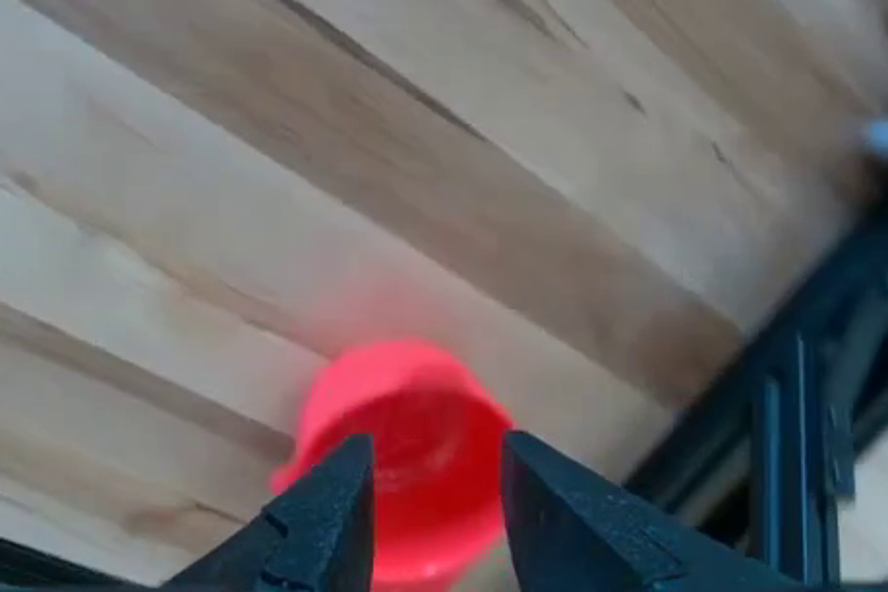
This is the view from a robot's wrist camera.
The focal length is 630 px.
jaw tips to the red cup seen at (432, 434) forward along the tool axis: 0.10 m.
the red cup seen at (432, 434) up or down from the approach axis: Down.
